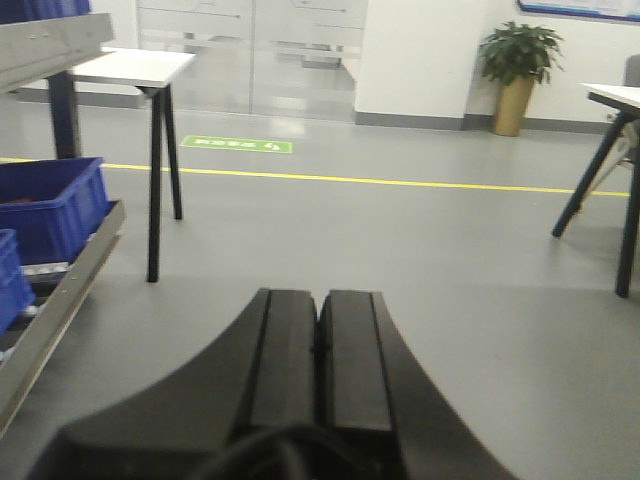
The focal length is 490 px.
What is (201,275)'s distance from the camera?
1854 mm

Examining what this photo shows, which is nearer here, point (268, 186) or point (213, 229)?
point (213, 229)

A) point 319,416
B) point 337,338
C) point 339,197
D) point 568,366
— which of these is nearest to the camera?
point 319,416

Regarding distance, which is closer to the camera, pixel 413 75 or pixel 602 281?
pixel 602 281

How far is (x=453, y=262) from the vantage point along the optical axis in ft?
6.91

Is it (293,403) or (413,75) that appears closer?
(293,403)

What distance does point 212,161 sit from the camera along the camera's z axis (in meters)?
3.10

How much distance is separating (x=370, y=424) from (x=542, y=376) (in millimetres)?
1621

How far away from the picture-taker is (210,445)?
0.07 meters

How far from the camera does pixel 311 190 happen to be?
2755 mm

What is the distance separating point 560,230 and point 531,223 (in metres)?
0.17

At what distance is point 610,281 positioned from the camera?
204.8 centimetres

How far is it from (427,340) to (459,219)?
1076mm

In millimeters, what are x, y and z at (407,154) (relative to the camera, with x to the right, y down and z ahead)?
(712, -457, 3560)

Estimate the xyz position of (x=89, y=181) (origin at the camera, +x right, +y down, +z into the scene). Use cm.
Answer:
(-61.4, -10.2, 139.4)

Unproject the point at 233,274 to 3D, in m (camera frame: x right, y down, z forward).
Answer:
(-0.285, 0.215, 1.878)

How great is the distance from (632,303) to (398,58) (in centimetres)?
276.1

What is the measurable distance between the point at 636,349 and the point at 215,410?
194.4 cm

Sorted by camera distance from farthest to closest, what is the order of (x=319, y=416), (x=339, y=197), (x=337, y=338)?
(x=339, y=197), (x=337, y=338), (x=319, y=416)

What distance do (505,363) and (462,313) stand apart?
26.1cm

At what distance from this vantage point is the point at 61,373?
1.35 m

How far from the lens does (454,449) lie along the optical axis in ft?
0.24

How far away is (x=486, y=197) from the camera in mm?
2848
